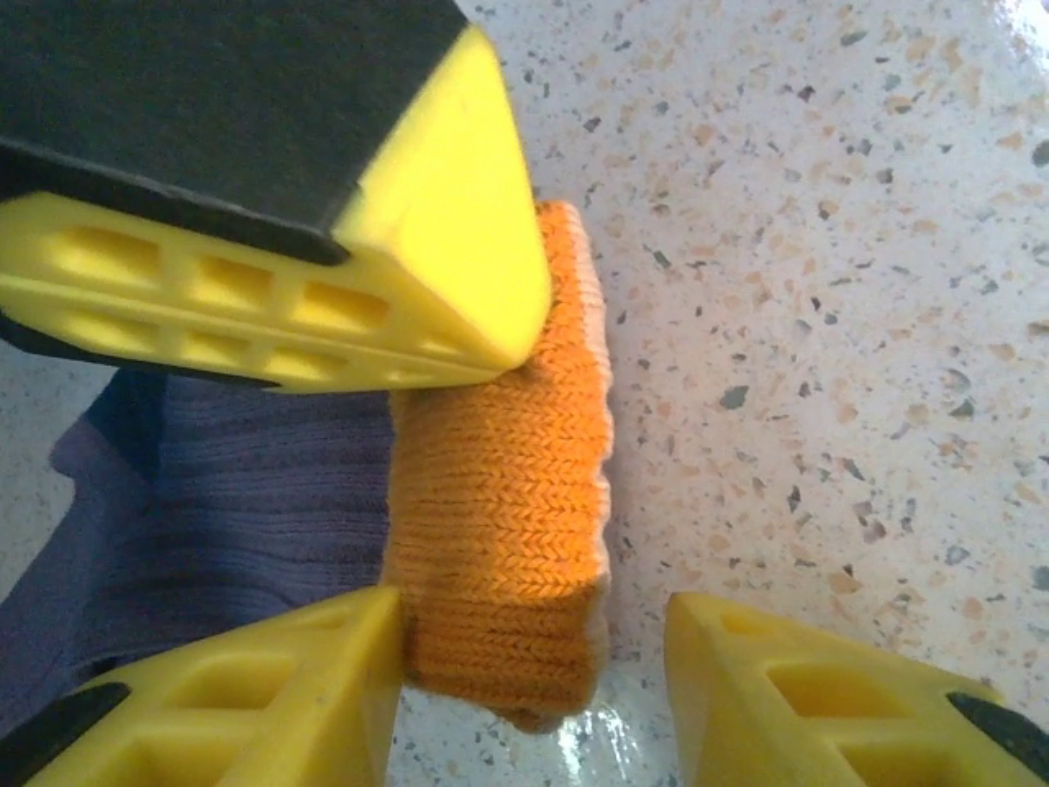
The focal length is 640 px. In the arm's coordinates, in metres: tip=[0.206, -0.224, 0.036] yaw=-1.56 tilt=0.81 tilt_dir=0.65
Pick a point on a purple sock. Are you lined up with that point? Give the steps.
Purple sock: pixel (230, 494)
Where the gripper would land if lowered straight down: (533, 627)
Offset right in the image ~ -0.095 m
Offset up in the image ~ 0.018 m
Image right, in the arm's axes = (cos(yaw), sin(yaw)) = (cos(-1.56), sin(-1.56)) = (0.011, -1.000)
Image up, in the arm's axes = (-sin(yaw), cos(yaw)) = (1.000, 0.011)
Move = offset right * image right + offset up * image up = -0.095 * (0.011, -1.000) + 0.018 * (1.000, 0.011) = (0.017, 0.095) m
Goal = tip + move = (0.206, -0.224) + (0.017, 0.095) = (0.223, -0.129) m
Length of the move = sqrt(0.017**2 + 0.095**2) = 0.097 m
Lined up (within 0.02 m)? 0.097 >= 0.02, so no
